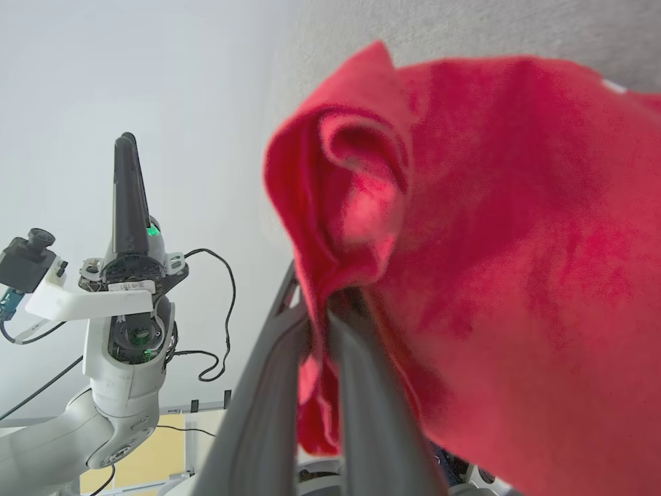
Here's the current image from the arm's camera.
Depth-wise, the spot at pixel (x=420, y=19) or the spot at pixel (x=80, y=31): which comes first?
The spot at pixel (x=420, y=19).

the camera and the spot at pixel (x=173, y=47) less than 40 inches apart? True or false?
True.

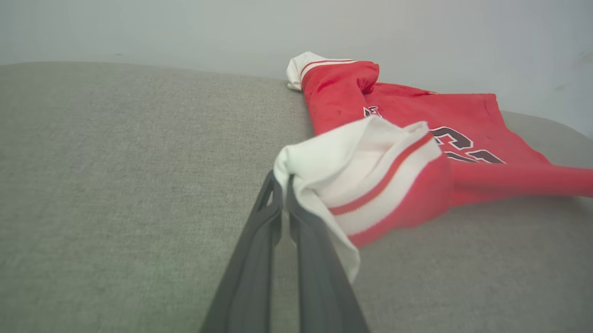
Depth-wise, the spot at pixel (x=50, y=313) or the spot at pixel (x=402, y=79): which comes first?
The spot at pixel (x=50, y=313).

the camera and the spot at pixel (x=495, y=24) less than 7 inches apart? True or false?
False.

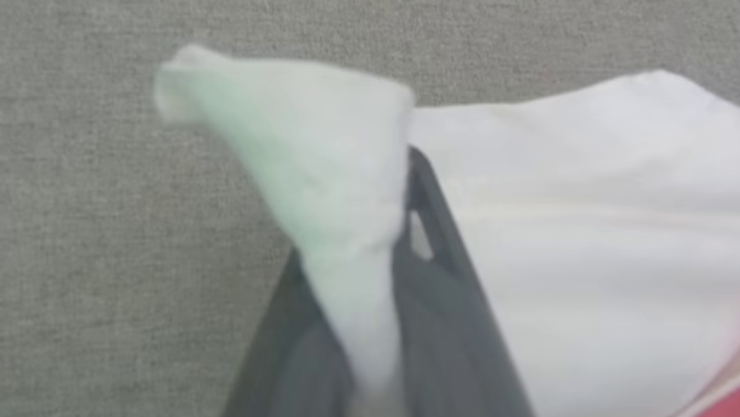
Depth-wise, the spot at pixel (x=300, y=22) or the spot at pixel (x=66, y=351): which comes first?
The spot at pixel (x=66, y=351).

the camera and the spot at pixel (x=30, y=152) less than 3.7 inches apart? True or false?
False.

